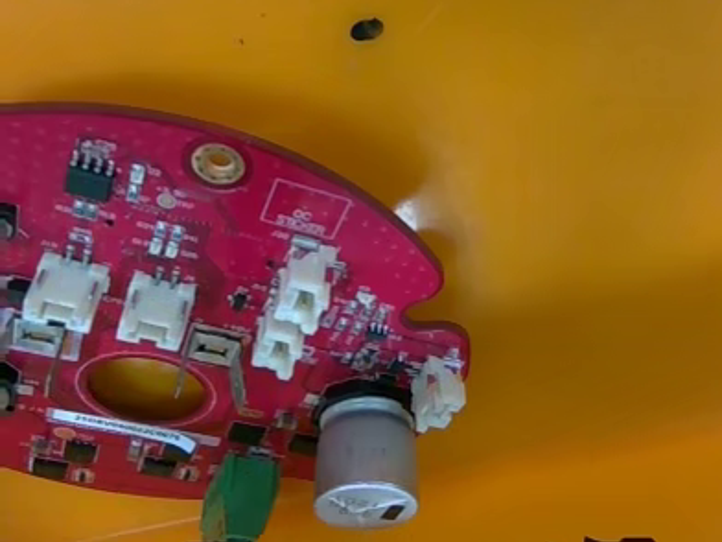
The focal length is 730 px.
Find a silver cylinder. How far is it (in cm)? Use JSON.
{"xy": [367, 458], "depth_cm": 10.6}
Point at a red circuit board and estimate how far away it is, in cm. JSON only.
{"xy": [157, 209], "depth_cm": 8.7}
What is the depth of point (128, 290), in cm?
9.4
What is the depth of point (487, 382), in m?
0.13
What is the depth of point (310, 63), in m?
0.09
